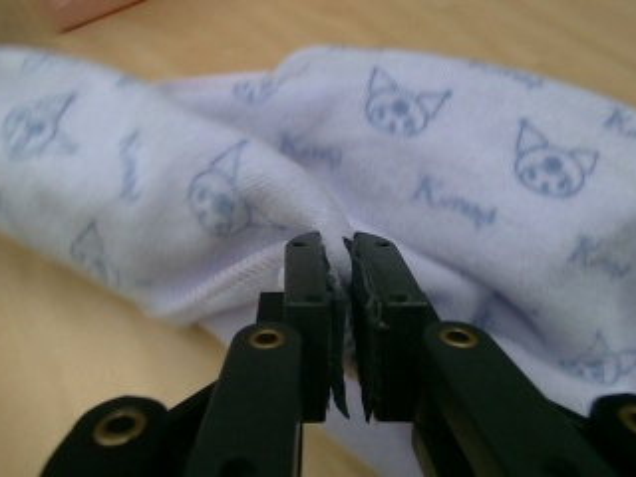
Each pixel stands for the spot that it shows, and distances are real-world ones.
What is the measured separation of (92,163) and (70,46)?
207 millimetres

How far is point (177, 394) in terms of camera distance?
0.545 feet

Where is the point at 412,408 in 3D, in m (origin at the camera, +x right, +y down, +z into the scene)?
(0.016, 0.030, 0.076)

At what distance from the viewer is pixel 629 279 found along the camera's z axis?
16.0 centimetres

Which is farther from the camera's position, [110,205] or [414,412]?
[110,205]

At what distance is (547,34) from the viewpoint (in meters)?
0.273

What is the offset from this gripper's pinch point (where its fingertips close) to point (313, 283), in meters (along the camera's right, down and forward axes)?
(-0.005, 0.002, -0.030)

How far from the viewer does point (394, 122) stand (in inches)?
7.04

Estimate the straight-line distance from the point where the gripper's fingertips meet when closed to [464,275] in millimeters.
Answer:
73

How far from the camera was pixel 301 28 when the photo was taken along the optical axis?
0.288 m

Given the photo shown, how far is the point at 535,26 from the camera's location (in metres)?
0.278

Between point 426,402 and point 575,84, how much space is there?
24.5 cm

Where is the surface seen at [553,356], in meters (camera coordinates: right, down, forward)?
(0.081, 0.041, 0.151)

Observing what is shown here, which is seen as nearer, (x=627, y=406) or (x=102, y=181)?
(x=627, y=406)

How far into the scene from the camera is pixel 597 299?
156 millimetres

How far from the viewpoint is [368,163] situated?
0.178 meters

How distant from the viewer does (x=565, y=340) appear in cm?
15.1

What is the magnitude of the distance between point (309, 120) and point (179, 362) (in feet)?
0.372

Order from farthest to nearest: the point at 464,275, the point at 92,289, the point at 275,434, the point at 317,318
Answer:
the point at 92,289, the point at 464,275, the point at 317,318, the point at 275,434

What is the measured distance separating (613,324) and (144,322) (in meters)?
0.179

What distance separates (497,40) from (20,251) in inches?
11.64

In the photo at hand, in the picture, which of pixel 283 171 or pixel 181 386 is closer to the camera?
pixel 283 171

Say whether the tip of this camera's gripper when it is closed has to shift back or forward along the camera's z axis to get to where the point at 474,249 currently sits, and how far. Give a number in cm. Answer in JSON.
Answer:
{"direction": "forward", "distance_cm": 5.0}

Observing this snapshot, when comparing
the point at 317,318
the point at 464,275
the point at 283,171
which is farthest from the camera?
the point at 464,275

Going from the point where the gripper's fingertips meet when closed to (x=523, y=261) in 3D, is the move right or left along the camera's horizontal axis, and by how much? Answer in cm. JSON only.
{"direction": "right", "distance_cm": 6.8}

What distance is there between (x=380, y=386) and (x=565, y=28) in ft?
0.959

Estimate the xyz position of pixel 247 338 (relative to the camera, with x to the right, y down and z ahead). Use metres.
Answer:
(-0.011, 0.016, 0.068)
